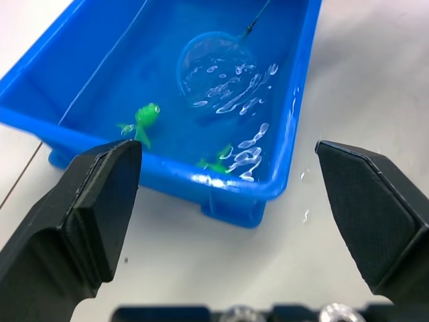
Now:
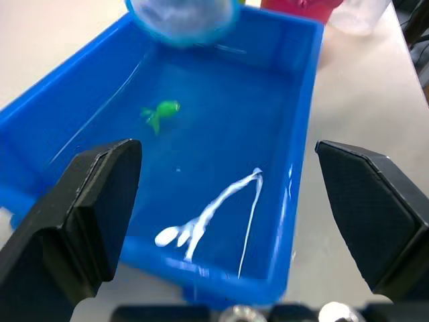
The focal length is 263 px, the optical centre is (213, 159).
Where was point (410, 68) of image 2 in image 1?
out of view
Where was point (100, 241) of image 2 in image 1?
on the gripper
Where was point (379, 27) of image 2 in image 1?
out of view
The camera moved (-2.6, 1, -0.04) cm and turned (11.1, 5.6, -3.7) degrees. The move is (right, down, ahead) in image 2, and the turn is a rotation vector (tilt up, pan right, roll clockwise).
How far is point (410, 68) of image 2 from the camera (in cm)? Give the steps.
In image 1: out of view, so can't triangulate
Depth by eye ≈ 38.6 cm
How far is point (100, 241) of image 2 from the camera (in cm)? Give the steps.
In image 1: it moves with the camera, so can't triangulate
Depth by eye ≈ 6.2 cm
